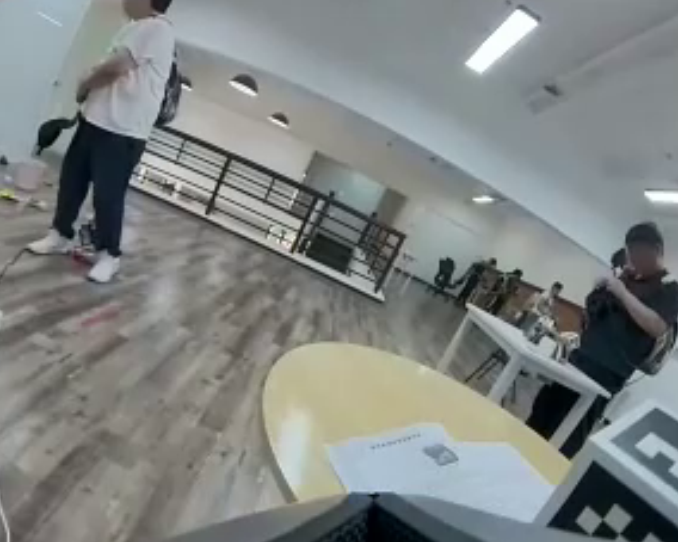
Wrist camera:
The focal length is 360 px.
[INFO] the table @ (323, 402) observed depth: 0.42 m
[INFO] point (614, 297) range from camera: 1.59 m
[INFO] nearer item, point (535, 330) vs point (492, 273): point (535, 330)
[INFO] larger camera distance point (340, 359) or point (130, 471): point (130, 471)
